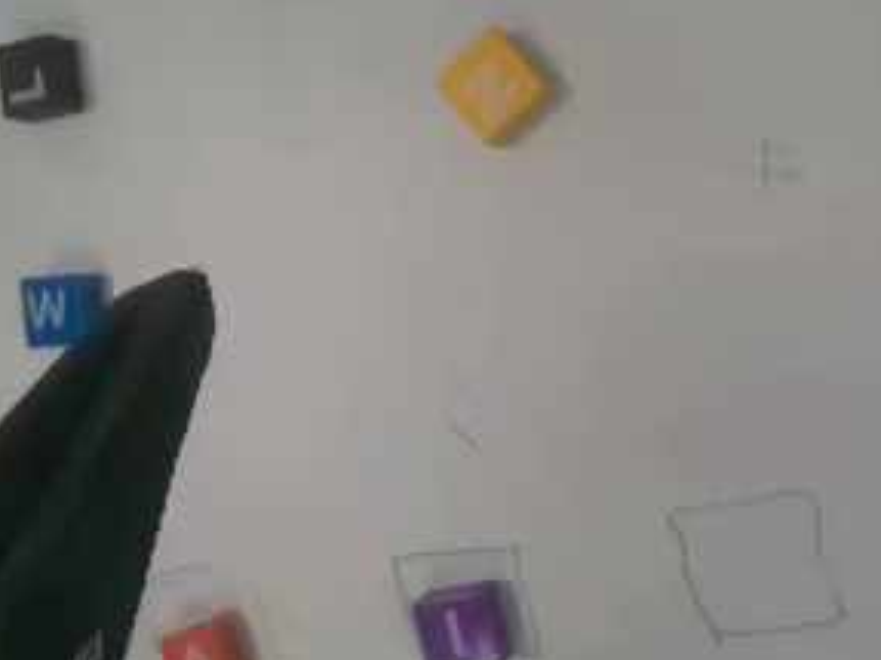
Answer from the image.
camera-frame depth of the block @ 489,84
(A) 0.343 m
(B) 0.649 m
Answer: (A) 0.343 m
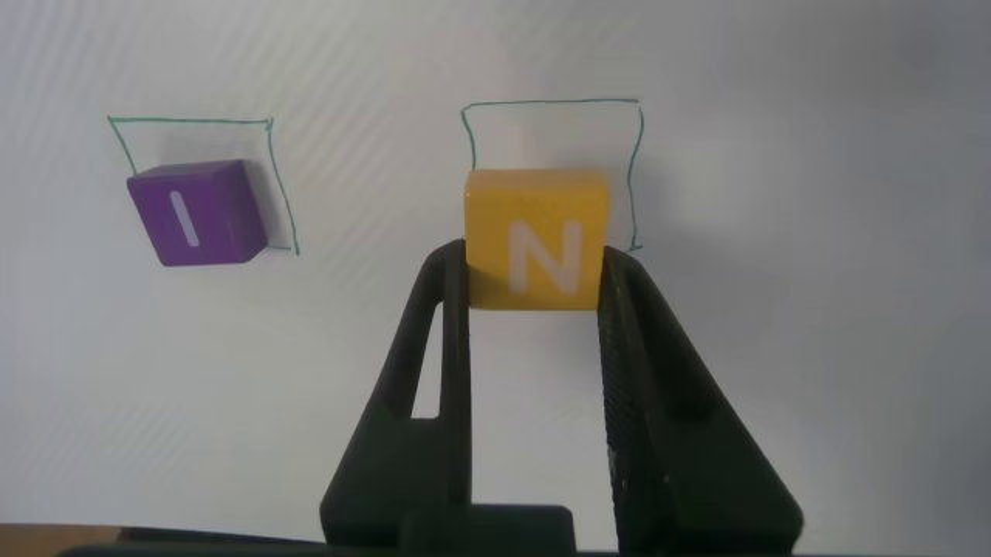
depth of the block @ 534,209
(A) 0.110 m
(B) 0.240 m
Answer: (A) 0.110 m
